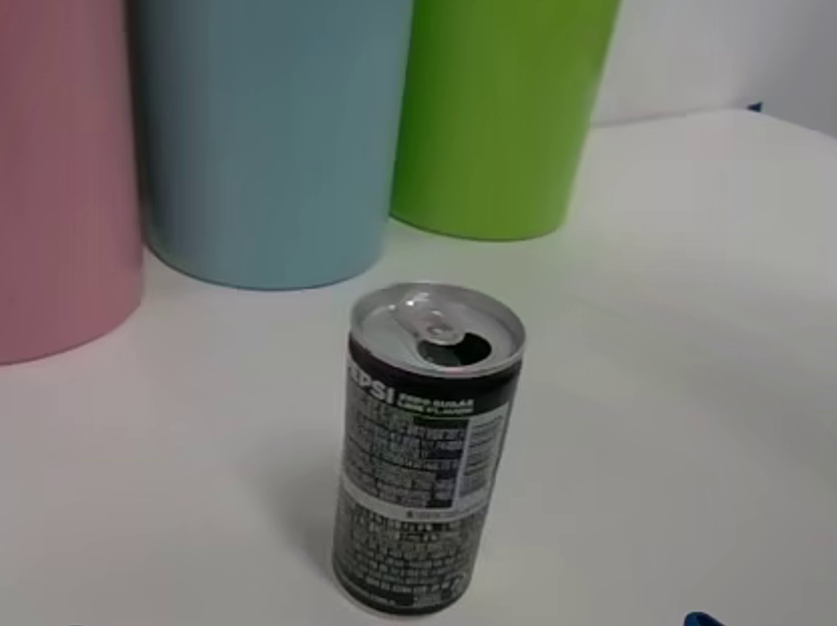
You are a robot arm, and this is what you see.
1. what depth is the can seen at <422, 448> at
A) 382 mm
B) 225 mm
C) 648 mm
B
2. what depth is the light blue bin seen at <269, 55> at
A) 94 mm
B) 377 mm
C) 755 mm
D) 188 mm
B
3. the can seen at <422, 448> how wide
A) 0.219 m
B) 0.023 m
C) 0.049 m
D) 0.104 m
C
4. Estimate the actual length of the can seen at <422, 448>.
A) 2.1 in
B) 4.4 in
B
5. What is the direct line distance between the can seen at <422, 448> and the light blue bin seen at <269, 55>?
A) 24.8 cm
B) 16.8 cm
A
